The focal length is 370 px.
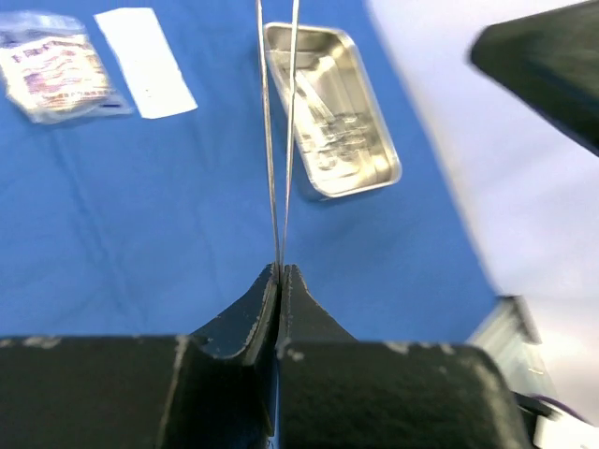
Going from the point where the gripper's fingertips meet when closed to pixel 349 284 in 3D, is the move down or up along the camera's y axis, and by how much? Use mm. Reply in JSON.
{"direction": "down", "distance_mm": 56}

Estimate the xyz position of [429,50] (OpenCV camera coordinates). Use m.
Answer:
(0.236, -0.320, 0.654)

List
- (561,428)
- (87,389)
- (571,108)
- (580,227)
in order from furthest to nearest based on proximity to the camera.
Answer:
(580,227), (561,428), (571,108), (87,389)

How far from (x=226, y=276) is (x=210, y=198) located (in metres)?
0.087

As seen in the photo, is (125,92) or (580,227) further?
(580,227)

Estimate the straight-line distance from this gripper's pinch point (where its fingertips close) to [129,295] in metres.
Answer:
0.243

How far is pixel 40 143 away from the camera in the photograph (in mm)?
328

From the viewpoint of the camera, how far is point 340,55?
548mm

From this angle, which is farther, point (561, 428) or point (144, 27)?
point (144, 27)

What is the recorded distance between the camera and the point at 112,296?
1.078 ft

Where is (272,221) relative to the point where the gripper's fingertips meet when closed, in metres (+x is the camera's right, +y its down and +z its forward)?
(-0.024, -0.026, 0.280)

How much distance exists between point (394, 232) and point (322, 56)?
0.287m

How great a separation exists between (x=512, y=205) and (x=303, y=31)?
450 millimetres

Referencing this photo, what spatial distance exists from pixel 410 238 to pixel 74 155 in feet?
1.481

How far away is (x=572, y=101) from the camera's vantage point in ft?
0.306

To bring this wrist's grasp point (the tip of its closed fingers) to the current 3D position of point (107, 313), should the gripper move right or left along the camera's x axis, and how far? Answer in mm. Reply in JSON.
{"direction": "left", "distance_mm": 163}

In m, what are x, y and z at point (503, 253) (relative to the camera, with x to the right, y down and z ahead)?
(0.377, 0.045, 0.670)

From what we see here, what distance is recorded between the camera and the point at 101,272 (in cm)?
32.8

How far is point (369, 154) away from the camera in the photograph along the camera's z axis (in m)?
0.544

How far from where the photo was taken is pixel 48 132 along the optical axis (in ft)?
1.094

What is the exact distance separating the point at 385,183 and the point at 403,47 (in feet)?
1.103

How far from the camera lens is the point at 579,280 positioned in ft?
1.936

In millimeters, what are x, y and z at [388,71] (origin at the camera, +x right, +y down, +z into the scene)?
(163, -280, 651)

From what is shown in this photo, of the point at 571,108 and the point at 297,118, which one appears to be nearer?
the point at 571,108

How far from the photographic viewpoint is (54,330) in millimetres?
300

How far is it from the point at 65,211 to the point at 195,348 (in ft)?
1.148

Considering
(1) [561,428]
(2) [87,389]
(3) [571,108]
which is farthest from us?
(1) [561,428]
